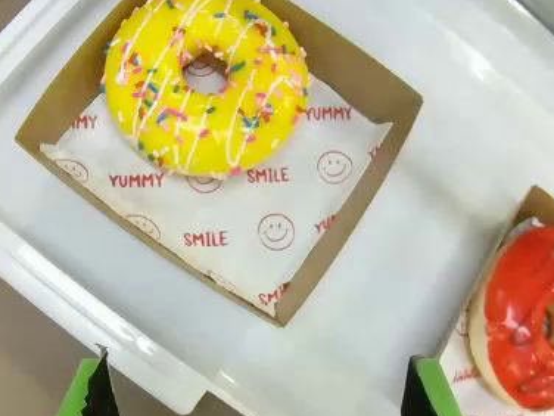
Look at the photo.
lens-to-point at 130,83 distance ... 21.8cm
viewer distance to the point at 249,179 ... 25.4cm
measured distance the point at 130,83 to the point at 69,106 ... 3.8cm
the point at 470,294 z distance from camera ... 24.3cm
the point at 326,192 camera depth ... 26.0cm
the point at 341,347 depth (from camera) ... 24.7cm
